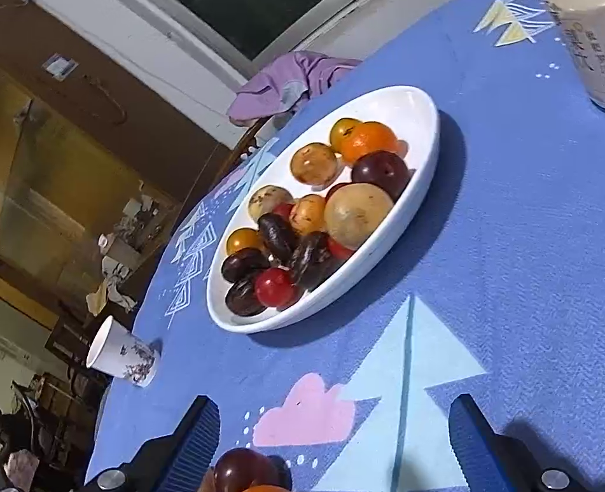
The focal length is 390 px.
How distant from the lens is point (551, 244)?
168mm

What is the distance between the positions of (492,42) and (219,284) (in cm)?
36.0

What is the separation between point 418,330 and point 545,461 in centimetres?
10.2

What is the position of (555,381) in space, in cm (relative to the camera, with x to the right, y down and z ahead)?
(10.3, 5.3, 12.8)

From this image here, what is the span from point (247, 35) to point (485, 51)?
1.352 meters

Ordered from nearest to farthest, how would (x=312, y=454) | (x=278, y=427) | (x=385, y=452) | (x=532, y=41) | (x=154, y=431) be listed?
1. (x=385, y=452)
2. (x=312, y=454)
3. (x=278, y=427)
4. (x=532, y=41)
5. (x=154, y=431)

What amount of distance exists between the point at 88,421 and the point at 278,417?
365.4cm

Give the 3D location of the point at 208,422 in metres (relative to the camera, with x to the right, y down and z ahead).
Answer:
(-0.028, 0.049, 0.102)

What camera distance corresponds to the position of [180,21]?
4.425 ft

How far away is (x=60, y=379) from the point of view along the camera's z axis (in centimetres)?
392.6

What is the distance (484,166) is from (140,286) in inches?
56.77

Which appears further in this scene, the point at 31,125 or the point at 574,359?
the point at 31,125

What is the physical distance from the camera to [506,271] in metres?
0.181

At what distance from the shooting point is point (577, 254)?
6.03 inches

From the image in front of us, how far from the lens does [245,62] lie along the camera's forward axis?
1.490 m

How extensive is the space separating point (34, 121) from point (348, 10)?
3.961ft

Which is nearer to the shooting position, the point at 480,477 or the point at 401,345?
the point at 480,477

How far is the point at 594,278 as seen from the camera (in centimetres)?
14.0

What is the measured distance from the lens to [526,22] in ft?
0.969

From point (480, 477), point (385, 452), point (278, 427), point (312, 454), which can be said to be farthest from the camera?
point (278, 427)

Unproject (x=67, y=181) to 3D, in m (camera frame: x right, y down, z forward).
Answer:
(-0.982, -0.300, 1.414)

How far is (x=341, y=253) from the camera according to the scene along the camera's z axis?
0.258m
